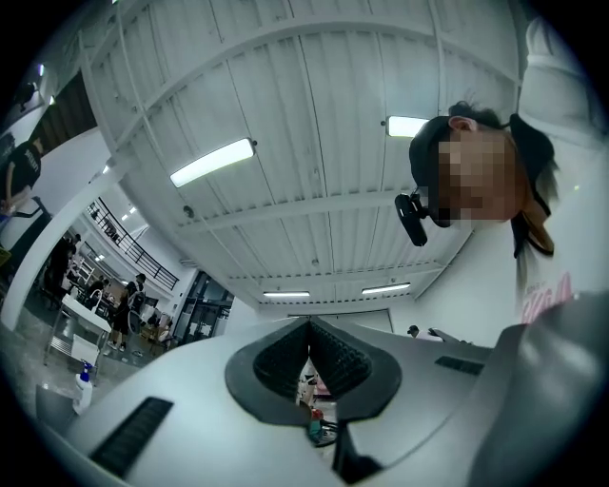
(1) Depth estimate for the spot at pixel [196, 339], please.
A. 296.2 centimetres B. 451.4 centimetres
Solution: B
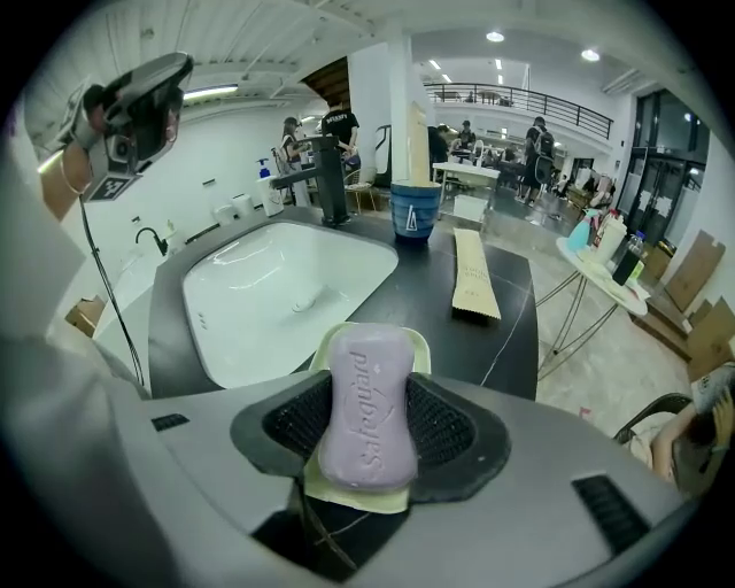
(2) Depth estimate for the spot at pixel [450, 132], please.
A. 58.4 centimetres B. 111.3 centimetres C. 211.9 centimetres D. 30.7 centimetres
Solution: C
